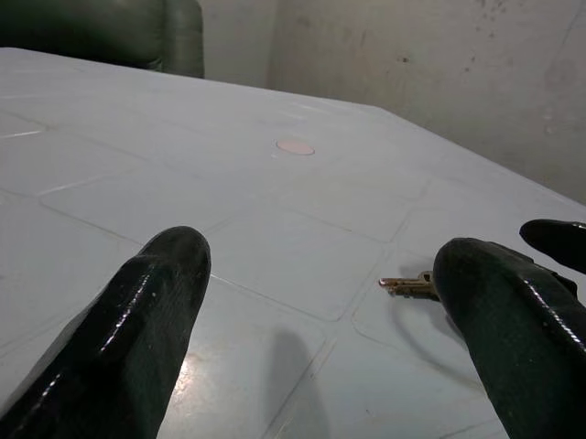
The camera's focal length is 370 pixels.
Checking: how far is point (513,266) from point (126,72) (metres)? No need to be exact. 0.73
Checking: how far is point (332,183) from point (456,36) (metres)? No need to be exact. 0.70
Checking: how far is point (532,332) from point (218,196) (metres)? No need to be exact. 0.27
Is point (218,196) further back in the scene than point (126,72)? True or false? False
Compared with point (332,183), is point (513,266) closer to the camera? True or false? True
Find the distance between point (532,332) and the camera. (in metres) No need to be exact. 0.07
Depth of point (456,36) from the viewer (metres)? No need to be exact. 0.87
